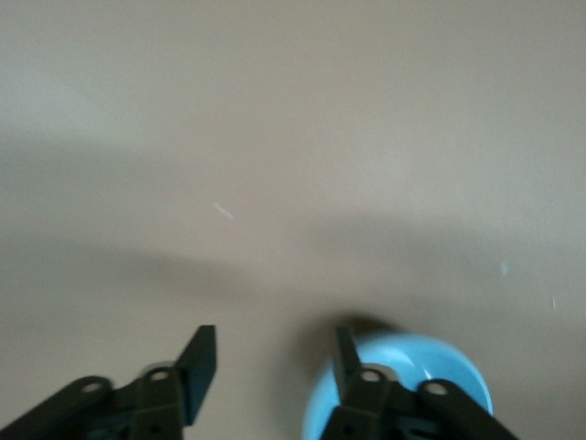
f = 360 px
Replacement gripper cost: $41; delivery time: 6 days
### The surface at (438, 71) and the surface at (564, 333): which is further from the camera?
The surface at (564, 333).

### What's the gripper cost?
The replacement gripper costs $41.

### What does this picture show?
A blurry close view of a pale, shiny surface with a round, light blue object partly hidden behind one of two black gripper fingers.

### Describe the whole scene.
Two black gripper fingers with visible screws reach in from the bottom of the view over a plain, greyish-beige surface. A round, glossy blue object sits behind the right finger, and soft shadows and a few small pale marks show on the surface. The rest of the surface is empty.

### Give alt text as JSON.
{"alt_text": "Two black gripper fingers over a pale surface, with a round blue object behind the right finger"}

